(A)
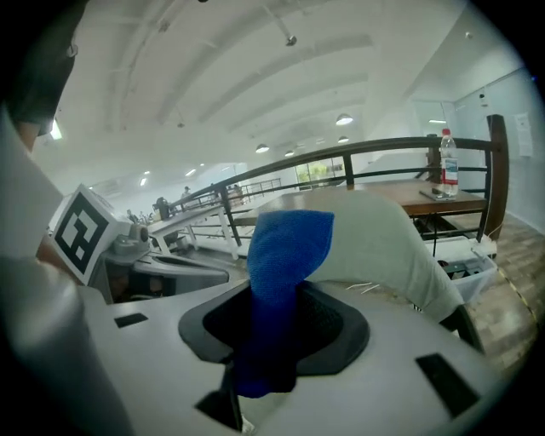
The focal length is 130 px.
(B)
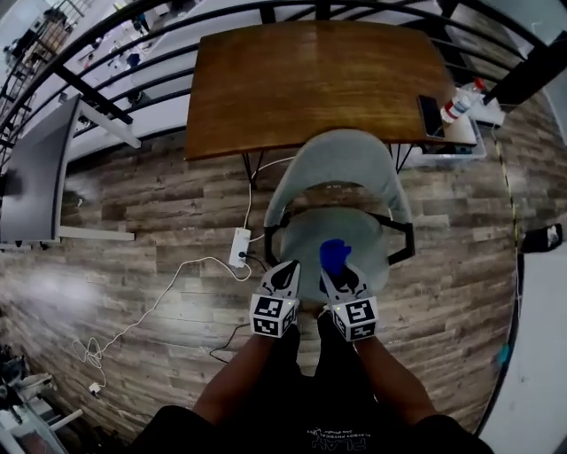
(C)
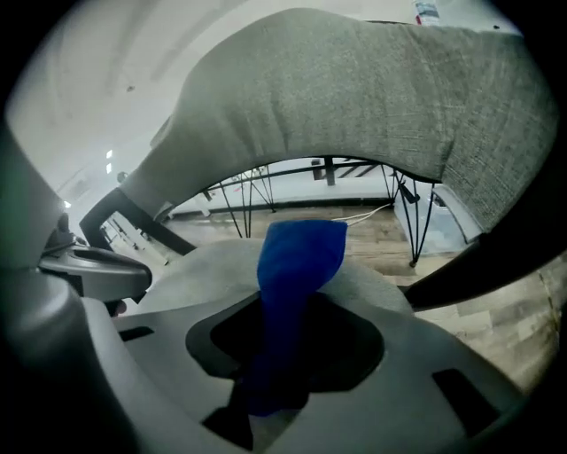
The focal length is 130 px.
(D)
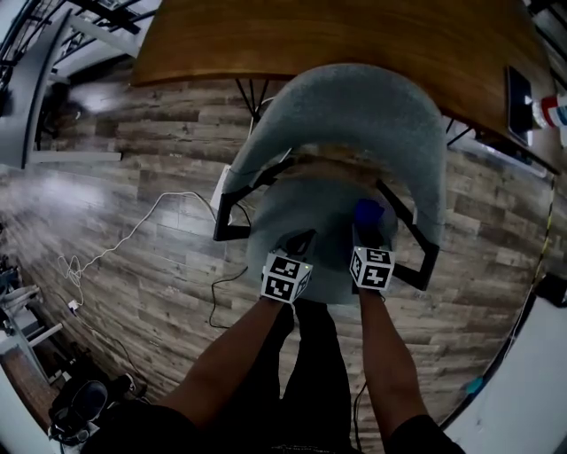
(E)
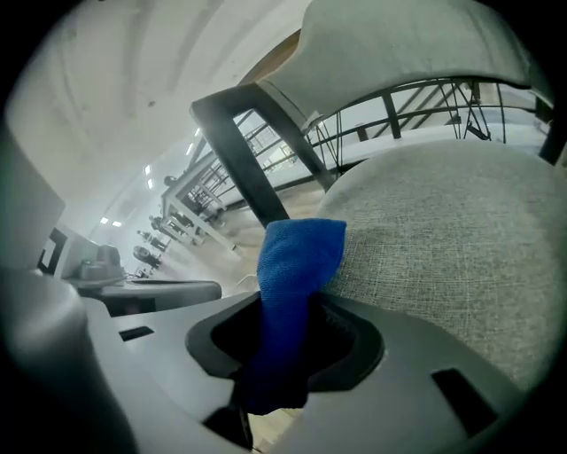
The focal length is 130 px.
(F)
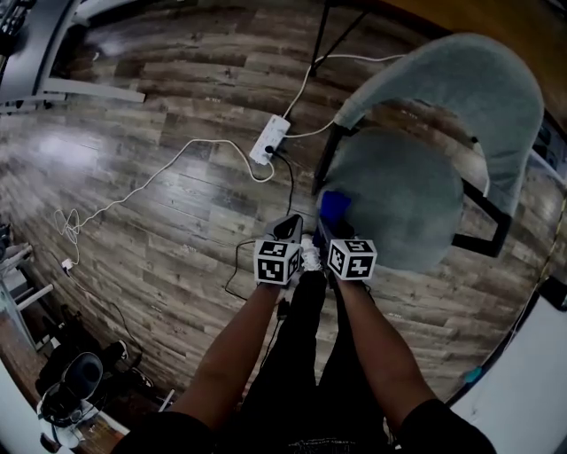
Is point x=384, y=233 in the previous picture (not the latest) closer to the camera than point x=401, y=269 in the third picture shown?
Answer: Yes
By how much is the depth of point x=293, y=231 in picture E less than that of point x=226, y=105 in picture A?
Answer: 288.0 centimeters
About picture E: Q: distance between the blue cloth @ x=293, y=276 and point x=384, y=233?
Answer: 8.6 centimeters
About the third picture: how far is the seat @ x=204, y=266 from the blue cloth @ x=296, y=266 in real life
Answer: 18.5 centimeters
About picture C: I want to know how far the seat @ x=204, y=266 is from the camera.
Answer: 20.1 centimeters
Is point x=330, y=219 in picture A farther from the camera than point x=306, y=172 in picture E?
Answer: No
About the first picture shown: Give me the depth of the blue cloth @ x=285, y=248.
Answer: 9.5 centimeters
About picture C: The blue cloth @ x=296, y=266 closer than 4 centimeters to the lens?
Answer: No
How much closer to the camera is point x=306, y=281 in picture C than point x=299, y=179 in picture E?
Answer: 112.7 centimeters
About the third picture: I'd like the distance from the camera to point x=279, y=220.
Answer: 98.7 centimeters
